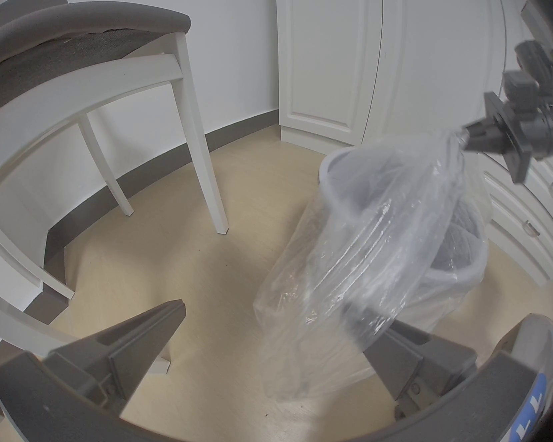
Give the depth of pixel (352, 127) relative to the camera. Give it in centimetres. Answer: 58.7 centimetres
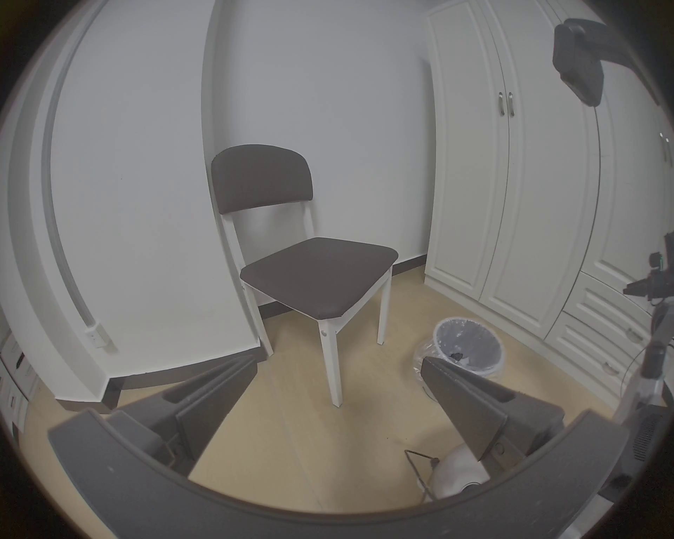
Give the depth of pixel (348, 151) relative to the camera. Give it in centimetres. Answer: 82.2 centimetres
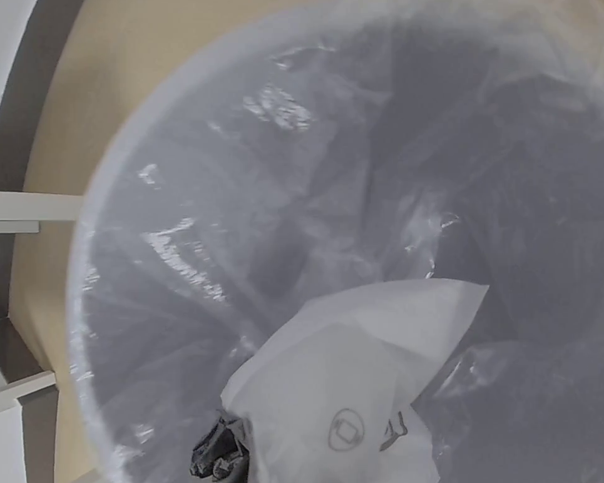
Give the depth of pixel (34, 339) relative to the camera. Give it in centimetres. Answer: 57.9 centimetres
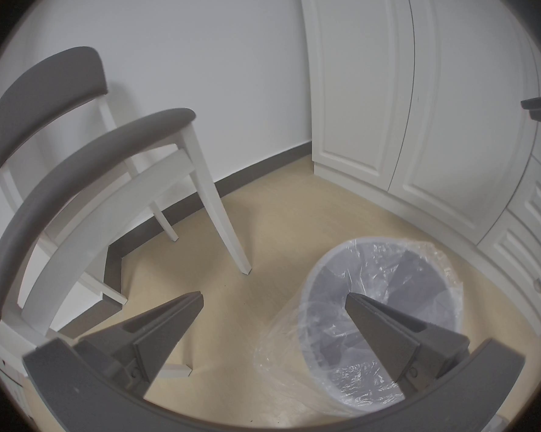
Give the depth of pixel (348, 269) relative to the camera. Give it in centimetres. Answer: 22.0 centimetres
